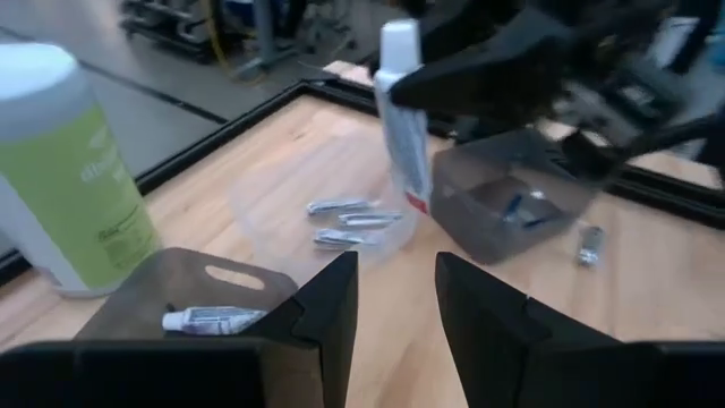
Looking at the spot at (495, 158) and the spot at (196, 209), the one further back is the spot at (495, 158).
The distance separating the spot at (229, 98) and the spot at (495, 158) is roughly 2305 mm.
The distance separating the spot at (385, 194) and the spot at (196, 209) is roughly 250 mm.
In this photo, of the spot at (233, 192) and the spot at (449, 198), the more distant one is the spot at (233, 192).
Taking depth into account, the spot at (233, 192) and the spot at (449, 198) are 285 mm apart.
